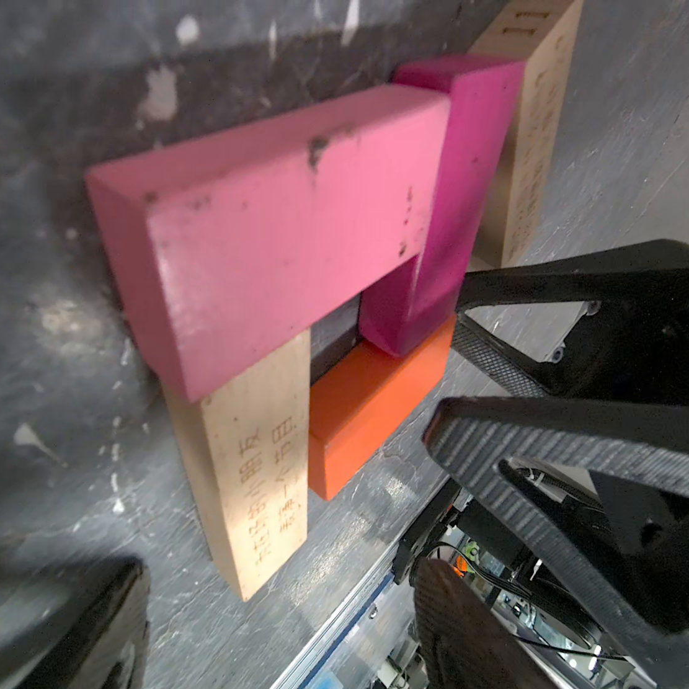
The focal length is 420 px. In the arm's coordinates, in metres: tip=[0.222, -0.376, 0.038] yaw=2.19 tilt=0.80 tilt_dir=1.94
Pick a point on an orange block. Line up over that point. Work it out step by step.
Orange block: at (374, 389)
Going straight down, the gripper lands at: (253, 557)
Error right in the picture ≈ 0.041 m
Error up in the picture ≈ 0.026 m
Picture right, in the arm's axes = (cos(yaw), sin(yaw)) = (cos(2.19), sin(2.19)) = (-0.580, 0.814)
Picture up, in the arm's axes = (-sin(yaw), cos(yaw)) = (-0.814, -0.580)
Move = error right * picture right + error up * picture up = 0.041 * (-0.580, 0.814) + 0.026 * (-0.814, -0.580) = (-0.045, 0.018) m
Goal = tip + move = (0.222, -0.376) + (-0.045, 0.018) = (0.177, -0.358) m
Length of the move = sqrt((-0.045)^2 + 0.018^2) = 0.048 m
Lined up before moving (within 0.02 m)? 0.048 >= 0.02, so no
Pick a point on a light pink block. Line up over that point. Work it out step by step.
Light pink block: at (254, 223)
Going straight down, the gripper lands at: (253, 557)
Error right in the picture ≈ 0.003 m
Error up in the picture ≈ 0.078 m
Picture right, in the arm's axes = (cos(yaw), sin(yaw)) = (cos(2.19), sin(2.19)) = (-0.580, 0.814)
Picture up, in the arm's axes = (-sin(yaw), cos(yaw)) = (-0.814, -0.580)
Move = error right * picture right + error up * picture up = 0.003 * (-0.580, 0.814) + 0.078 * (-0.814, -0.580) = (-0.065, -0.043) m
Goal = tip + move = (0.222, -0.376) + (-0.065, -0.043) = (0.157, -0.419) m
Length of the move = sqrt((-0.065)^2 + (-0.043)^2) = 0.078 m
Lined up before moving (within 0.02 m)? 0.078 >= 0.02, so no
